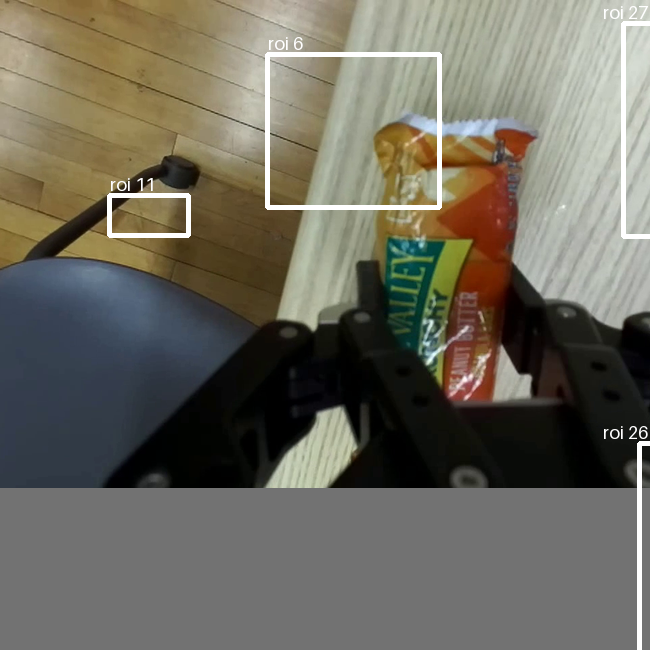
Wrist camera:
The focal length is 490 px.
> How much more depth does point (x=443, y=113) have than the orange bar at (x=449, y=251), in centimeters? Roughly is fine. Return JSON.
{"estimate_cm": 3}
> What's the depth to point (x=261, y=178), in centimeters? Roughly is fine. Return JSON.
{"estimate_cm": 91}
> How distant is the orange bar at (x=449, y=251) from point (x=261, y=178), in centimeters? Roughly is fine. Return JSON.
{"estimate_cm": 79}
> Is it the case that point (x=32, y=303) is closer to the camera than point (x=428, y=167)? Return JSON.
{"estimate": false}
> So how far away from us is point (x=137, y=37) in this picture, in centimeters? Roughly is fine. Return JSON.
{"estimate_cm": 85}
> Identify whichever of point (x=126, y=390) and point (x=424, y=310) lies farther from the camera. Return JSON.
{"estimate": "point (x=126, y=390)"}
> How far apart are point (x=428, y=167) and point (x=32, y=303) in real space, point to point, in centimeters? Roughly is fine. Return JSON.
{"estimate_cm": 49}
